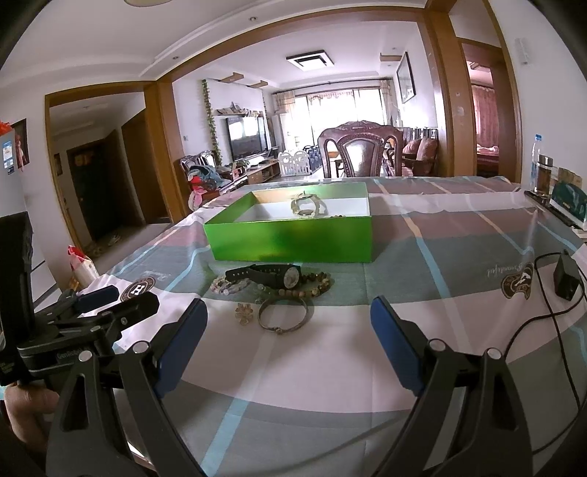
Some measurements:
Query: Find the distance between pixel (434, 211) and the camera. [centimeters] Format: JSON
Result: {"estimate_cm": 44.1}
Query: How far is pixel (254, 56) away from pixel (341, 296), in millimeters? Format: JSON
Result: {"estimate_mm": 4213}
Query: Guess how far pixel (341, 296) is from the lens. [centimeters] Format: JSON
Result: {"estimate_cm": 27.0}
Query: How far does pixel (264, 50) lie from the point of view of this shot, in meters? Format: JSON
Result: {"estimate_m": 2.720}
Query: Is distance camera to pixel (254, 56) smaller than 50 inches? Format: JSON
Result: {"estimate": false}
